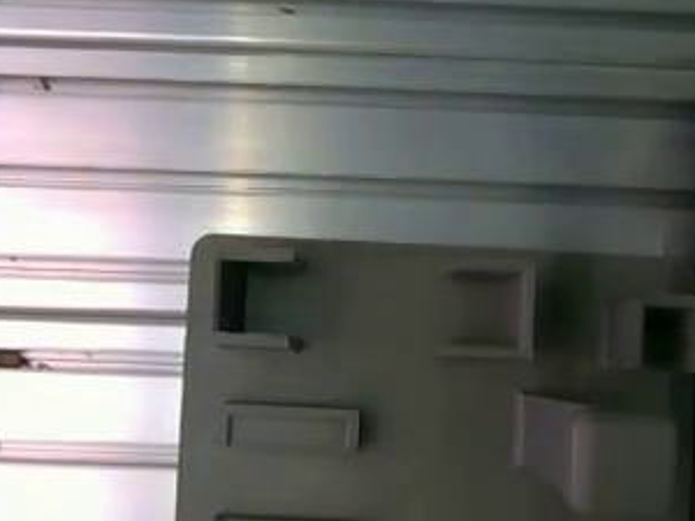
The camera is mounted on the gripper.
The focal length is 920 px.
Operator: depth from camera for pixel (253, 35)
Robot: about 16.1 inches
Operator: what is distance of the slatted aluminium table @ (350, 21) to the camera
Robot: about 16.1 inches
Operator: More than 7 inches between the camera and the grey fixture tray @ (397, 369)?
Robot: yes
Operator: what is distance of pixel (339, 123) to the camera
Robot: about 15.9 inches
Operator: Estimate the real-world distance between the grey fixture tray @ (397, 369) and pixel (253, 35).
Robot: about 6.3 inches
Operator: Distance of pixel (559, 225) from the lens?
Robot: about 15.6 inches
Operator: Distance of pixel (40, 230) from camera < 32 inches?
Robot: yes
